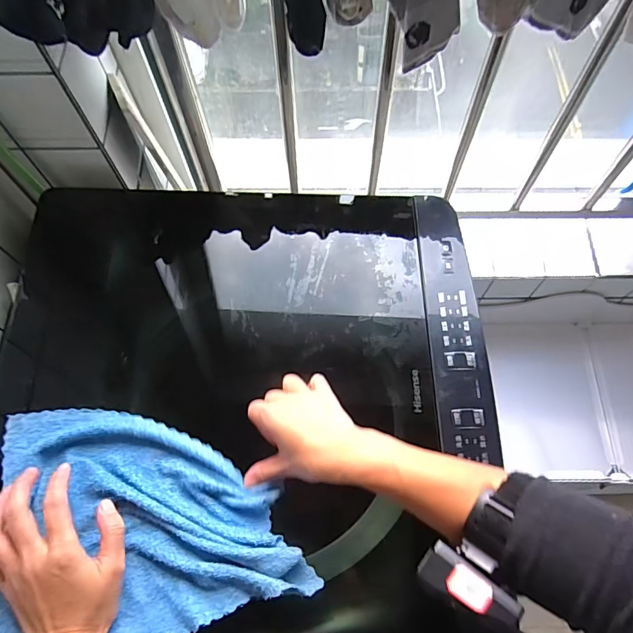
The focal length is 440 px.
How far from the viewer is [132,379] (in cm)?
72.9

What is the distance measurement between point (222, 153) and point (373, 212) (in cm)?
26.8

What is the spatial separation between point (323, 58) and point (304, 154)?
201 millimetres

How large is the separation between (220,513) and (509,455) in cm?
75.0

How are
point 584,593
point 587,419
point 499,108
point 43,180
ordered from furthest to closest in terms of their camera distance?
1. point 587,419
2. point 499,108
3. point 43,180
4. point 584,593

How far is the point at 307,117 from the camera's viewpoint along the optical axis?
742mm

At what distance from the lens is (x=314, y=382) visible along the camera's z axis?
1.509ft

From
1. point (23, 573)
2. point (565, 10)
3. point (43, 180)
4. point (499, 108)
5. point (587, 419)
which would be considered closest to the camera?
point (23, 573)

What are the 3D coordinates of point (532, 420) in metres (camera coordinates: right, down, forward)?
(0.475, 0.232, 0.940)

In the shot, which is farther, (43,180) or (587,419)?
(587,419)

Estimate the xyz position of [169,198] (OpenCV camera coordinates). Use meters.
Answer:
(-0.231, -0.182, 0.734)

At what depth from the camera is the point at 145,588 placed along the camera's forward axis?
39.5cm

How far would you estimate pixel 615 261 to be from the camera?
33.27 inches

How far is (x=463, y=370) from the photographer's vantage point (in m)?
0.498

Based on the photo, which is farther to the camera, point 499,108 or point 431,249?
point 499,108

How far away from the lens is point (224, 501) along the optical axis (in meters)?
0.424

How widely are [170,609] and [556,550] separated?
0.334 m

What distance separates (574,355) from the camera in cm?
93.2

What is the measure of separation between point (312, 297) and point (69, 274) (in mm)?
402

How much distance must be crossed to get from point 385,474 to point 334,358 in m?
0.177

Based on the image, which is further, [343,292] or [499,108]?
[499,108]

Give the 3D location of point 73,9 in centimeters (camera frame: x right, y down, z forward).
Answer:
(-21.3, -26.6, 42.5)

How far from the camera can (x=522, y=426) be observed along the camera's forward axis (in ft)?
3.108
